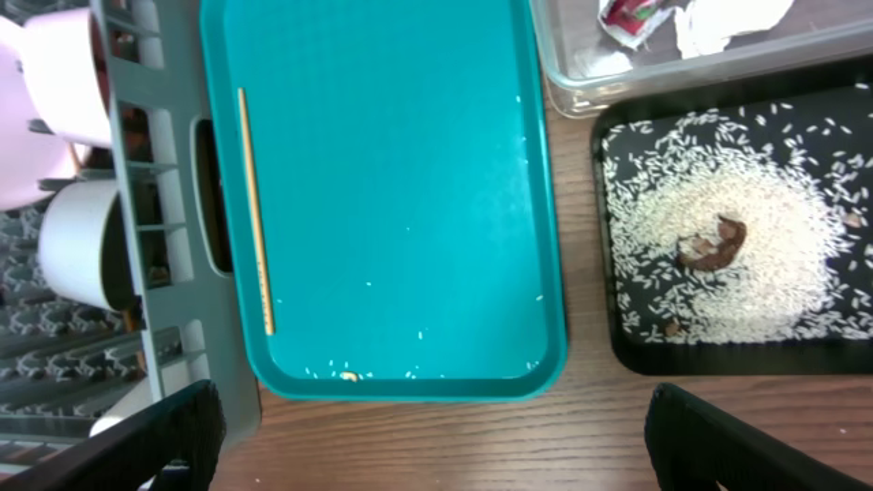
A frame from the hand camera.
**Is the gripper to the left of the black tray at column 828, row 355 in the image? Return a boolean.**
True

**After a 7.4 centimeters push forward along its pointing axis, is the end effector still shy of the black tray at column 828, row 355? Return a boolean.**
True

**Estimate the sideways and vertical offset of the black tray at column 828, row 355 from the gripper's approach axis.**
Right: 26.4 centimeters, down: 11.9 centimeters

